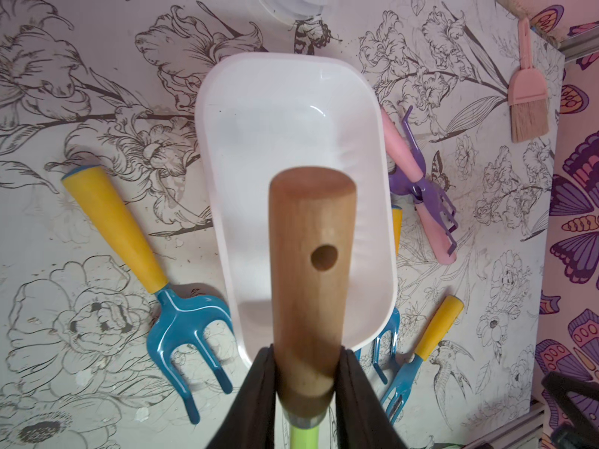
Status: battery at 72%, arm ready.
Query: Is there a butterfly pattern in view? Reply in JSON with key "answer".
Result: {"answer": "yes"}
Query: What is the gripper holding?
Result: The gripper is holding a tool by its wooden handle.
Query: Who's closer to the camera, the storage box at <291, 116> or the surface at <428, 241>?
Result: storage box at <291, 116>
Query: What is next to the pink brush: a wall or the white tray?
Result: The pink brush is next to the butterfly-patterned wall.
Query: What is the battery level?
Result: 72%
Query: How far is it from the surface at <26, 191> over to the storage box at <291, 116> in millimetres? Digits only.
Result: 219
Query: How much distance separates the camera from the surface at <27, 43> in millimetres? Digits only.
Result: 182
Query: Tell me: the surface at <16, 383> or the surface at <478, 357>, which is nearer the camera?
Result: surface at <16, 383>
